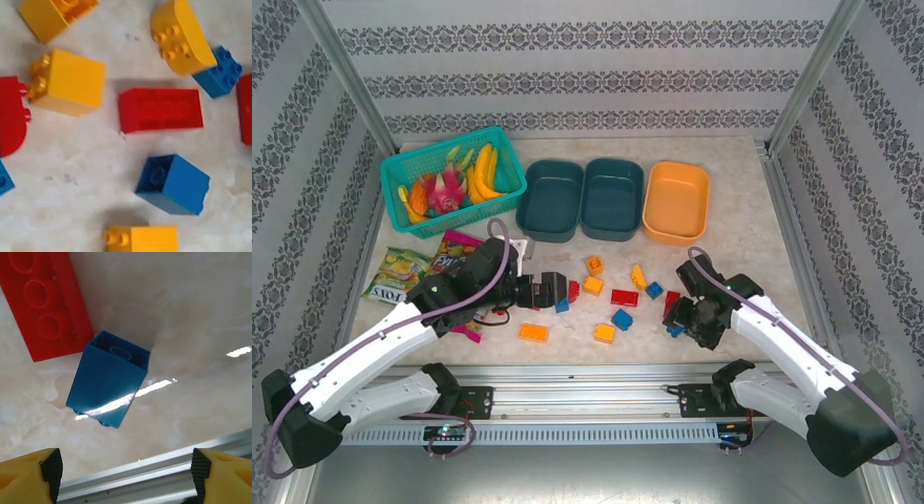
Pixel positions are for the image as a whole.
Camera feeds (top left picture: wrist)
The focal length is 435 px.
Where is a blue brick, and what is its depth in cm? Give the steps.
Position in the image: (173, 183)
Endpoints: (142, 172), (205, 195)
Apparent size = sqrt((205 - 142)^2 + (195 - 172)^2) = 67 px
True size: about 4.9 cm
Distance = focal length * true size / apparent size = 435 * 4.9 / 67 = 31.8 cm
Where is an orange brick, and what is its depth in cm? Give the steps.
Position in the image: (141, 250)
Endpoints: (103, 250), (177, 250)
Apparent size = 177 - 103 = 74 px
True size: about 5.1 cm
Distance = focal length * true size / apparent size = 435 * 5.1 / 74 = 30.0 cm
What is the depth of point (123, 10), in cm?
34.5
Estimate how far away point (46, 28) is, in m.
0.28
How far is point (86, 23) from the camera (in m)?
0.33
